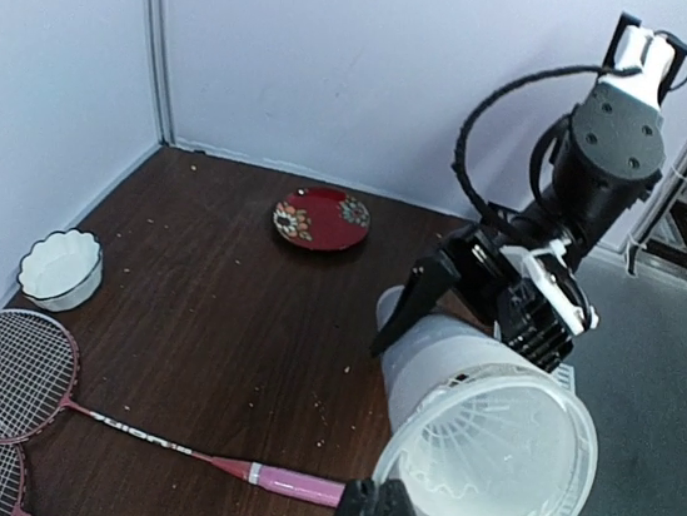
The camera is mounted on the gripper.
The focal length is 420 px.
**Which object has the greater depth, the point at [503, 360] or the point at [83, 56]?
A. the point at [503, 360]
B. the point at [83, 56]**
B. the point at [83, 56]

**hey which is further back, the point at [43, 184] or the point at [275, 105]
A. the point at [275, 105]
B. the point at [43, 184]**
A. the point at [275, 105]

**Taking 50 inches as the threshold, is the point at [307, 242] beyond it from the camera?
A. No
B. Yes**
A. No

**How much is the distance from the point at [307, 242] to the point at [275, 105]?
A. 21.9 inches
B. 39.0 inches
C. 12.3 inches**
C. 12.3 inches

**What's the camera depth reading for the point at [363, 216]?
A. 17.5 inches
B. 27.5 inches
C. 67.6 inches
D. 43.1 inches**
B. 27.5 inches

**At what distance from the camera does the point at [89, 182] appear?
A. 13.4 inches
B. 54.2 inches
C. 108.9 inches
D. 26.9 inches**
D. 26.9 inches

